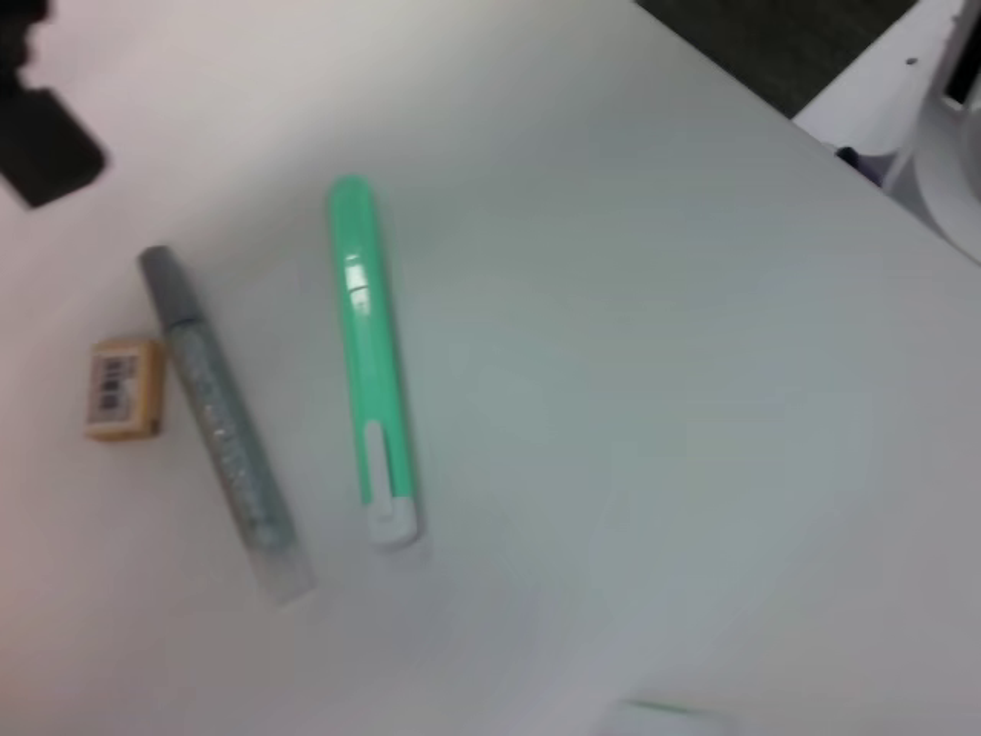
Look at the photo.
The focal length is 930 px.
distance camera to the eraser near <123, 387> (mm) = 310
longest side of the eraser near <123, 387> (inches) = 1.4
